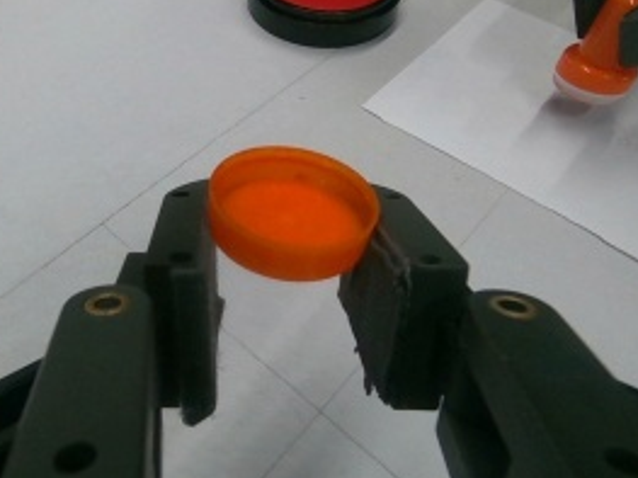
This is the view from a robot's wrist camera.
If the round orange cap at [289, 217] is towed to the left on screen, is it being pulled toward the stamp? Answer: no
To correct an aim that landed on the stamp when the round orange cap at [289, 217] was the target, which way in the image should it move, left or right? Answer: left
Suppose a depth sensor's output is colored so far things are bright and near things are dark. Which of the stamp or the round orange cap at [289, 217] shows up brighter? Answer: the stamp
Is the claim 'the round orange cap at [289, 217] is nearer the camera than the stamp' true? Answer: yes
